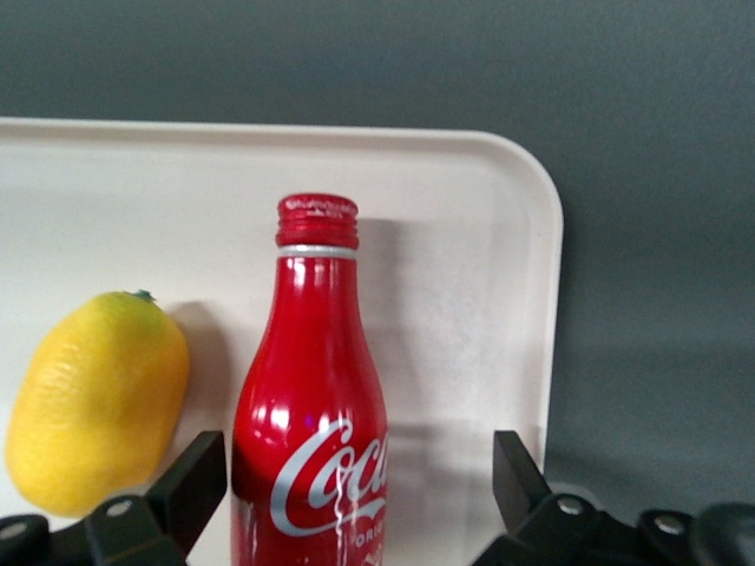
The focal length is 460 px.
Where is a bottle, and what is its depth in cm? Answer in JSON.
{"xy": [312, 412], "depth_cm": 13.3}
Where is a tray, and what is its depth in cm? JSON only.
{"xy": [494, 271], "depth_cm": 18.4}
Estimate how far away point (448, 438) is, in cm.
18.2
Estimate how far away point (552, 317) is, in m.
0.18
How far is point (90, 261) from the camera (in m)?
0.21
